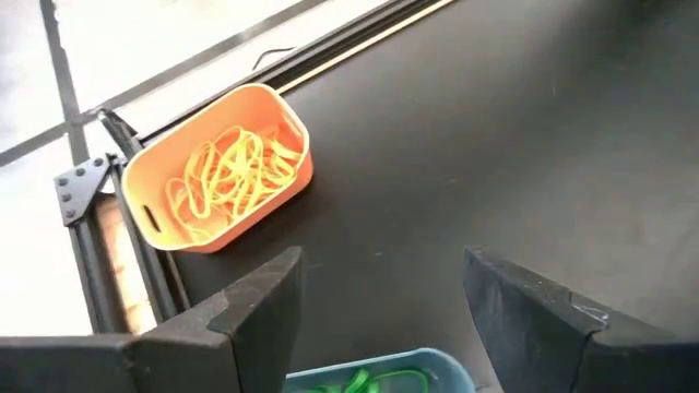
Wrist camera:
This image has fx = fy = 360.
(1) Is the teal basket seen at 442,377 left or right of the gripper, and by how much? No need to be exact. Write numbers in words.
Solution: Right fifty-four millimetres.
(2) how far is the orange basket seen at 253,108 off the gripper line vertically in the hand cam
No need to be exact. Write numbers in words.
Solution: Up twenty-three millimetres.
(3) What's the forward offset of the orange basket seen at 253,108 from the fingertips along the tool axis? No need to be exact. Write numbers in words.
Solution: Two hundred forty-seven millimetres.
(4) Tell me whether the orange basket seen at 253,108 is left or right of the end effector.
Solution: Left.
